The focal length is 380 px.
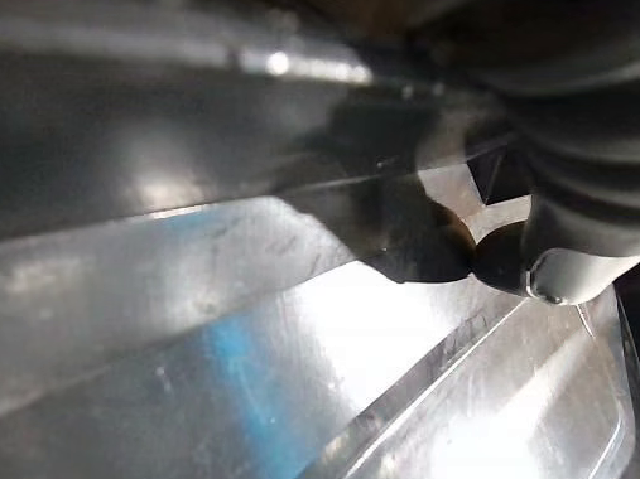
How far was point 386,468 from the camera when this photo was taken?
0.09 m

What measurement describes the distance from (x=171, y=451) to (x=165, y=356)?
0.02 m

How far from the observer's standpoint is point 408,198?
0.11 m

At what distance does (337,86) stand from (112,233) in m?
0.05

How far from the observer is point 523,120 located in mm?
64

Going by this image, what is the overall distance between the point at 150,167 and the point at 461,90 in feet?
0.18

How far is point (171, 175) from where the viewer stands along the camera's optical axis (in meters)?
0.07

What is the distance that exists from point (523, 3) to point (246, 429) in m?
0.09

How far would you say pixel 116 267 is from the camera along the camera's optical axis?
0.236ft

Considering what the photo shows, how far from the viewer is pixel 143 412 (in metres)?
0.07

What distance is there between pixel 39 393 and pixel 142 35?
5.8 centimetres

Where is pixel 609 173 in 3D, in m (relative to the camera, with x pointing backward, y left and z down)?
(-0.060, -0.048, -0.011)

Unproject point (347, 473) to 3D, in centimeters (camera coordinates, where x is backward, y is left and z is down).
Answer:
(-8.6, -0.7, 5.5)

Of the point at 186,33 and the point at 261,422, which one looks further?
the point at 261,422

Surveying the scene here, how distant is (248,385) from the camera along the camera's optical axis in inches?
3.13

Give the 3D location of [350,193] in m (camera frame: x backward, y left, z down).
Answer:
(-0.096, -0.008, -0.011)

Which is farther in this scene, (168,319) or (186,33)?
(168,319)

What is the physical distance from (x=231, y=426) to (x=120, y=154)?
5.4cm

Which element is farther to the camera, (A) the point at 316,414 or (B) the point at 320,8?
(A) the point at 316,414

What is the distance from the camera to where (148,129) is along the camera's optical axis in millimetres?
61

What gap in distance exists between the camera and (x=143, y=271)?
0.241 ft
